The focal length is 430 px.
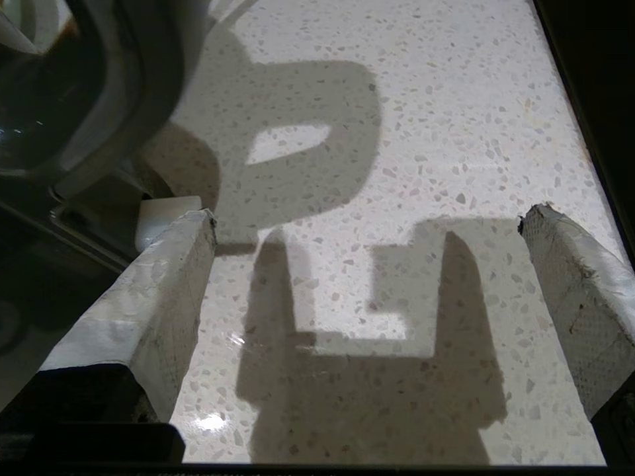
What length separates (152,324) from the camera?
8.8cm

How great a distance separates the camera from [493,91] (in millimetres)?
185

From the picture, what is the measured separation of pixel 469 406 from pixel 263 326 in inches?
2.96

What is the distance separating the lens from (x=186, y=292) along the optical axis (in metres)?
0.106

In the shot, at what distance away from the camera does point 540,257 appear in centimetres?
11.9

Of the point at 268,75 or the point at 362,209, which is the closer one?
the point at 362,209

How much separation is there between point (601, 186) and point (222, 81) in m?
0.170

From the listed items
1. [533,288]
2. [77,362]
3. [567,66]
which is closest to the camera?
[77,362]

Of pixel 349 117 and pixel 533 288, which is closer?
pixel 533 288

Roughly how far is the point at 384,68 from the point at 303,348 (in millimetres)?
131

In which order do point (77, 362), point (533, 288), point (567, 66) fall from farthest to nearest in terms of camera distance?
point (567, 66) → point (533, 288) → point (77, 362)

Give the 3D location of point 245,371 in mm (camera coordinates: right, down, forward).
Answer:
(-25, 47, 150)

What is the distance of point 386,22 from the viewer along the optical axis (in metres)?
0.209

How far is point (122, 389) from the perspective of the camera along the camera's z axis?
75mm

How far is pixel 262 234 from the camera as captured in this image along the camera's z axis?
0.170m

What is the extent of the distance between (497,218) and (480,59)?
8.0 cm

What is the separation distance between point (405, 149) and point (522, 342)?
8.7 centimetres

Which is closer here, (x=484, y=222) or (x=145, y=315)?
(x=145, y=315)

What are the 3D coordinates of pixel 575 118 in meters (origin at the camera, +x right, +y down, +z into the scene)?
(0.108, -0.050, 0.175)

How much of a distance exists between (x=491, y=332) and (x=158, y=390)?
0.109 metres

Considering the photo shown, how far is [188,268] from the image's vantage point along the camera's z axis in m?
0.109

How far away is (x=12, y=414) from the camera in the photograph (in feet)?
0.231

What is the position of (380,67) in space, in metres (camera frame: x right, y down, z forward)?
(0.029, -0.079, 0.198)
